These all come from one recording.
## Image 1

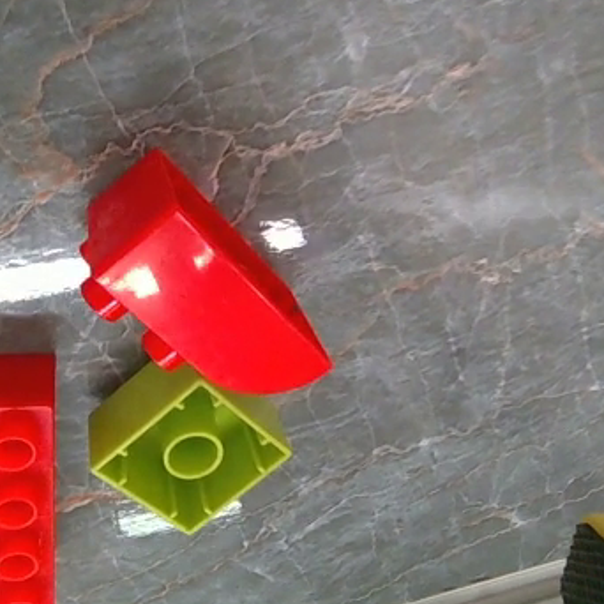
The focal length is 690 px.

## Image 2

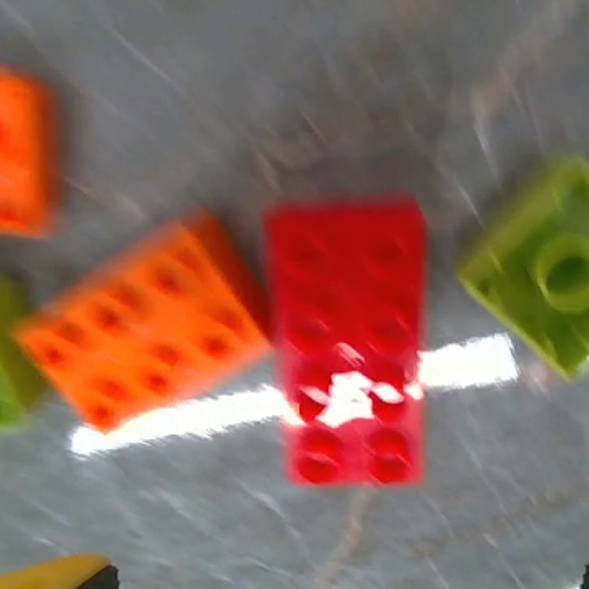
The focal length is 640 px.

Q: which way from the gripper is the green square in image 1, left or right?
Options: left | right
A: left
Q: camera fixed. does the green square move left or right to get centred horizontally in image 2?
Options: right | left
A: left
